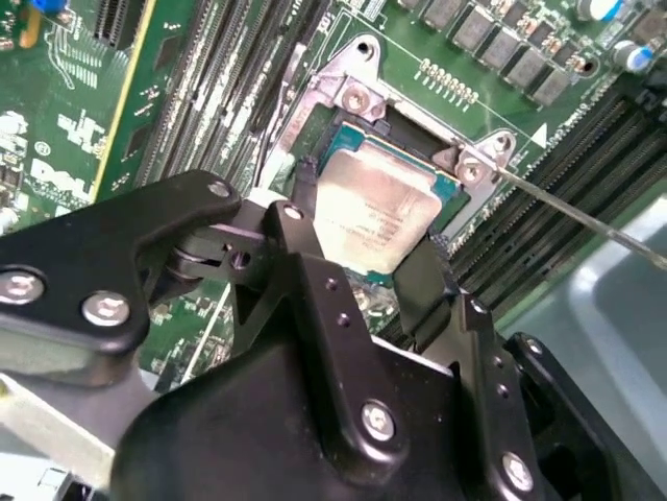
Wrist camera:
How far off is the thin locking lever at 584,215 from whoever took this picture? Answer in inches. I'd say 4.1 in.
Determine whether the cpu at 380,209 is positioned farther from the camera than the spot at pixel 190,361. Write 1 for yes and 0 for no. 0
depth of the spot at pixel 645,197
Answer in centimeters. Approximately 14.9 cm.
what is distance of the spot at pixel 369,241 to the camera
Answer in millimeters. Approximately 151 mm.
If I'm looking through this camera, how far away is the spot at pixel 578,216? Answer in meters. I'd say 0.106 m.
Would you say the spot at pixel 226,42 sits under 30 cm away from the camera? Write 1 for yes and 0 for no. 1
